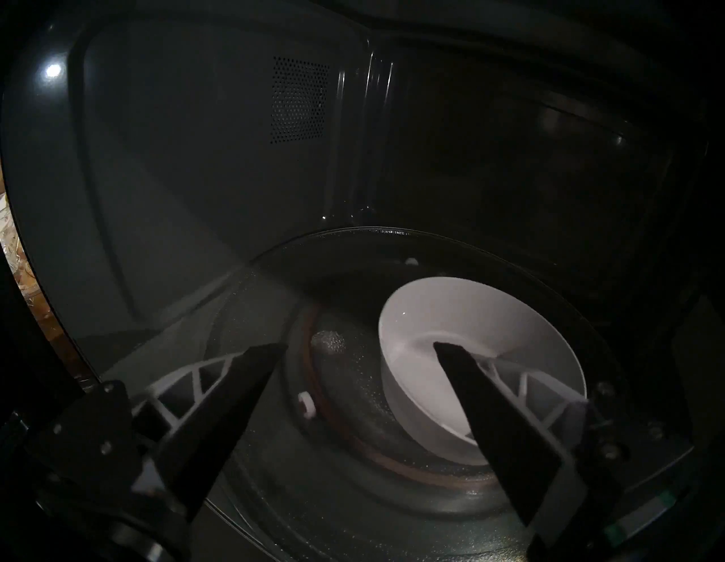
**Question:** Report the point-to-point distance between the surface at (297, 101) and the white bowl @ (463, 314).
**Answer:** 21.7 centimeters

**Question:** Verify: the surface at (575, 175) has smaller depth from the camera than the surface at (319, 387).
**Answer:** no

**Question:** Estimate the camera's range to the white bowl @ (463, 314).
**Answer:** 19.8 centimeters

**Question:** Camera distance of the surface at (286, 129)?
**Answer:** 22.3 centimeters

**Question:** Next: the surface at (95, 327) or the surface at (307, 31), which is closer to the camera?
**Answer:** the surface at (95, 327)

**Question:** depth from camera for the surface at (157, 186)
**Answer:** 14.7 centimeters

**Question:** depth of the surface at (297, 101)
**Answer:** 21.9 centimeters

**Question:** In the actual world, the surface at (286, 129) is how far from the surface at (95, 327)?
**Answer:** 20.0 centimeters

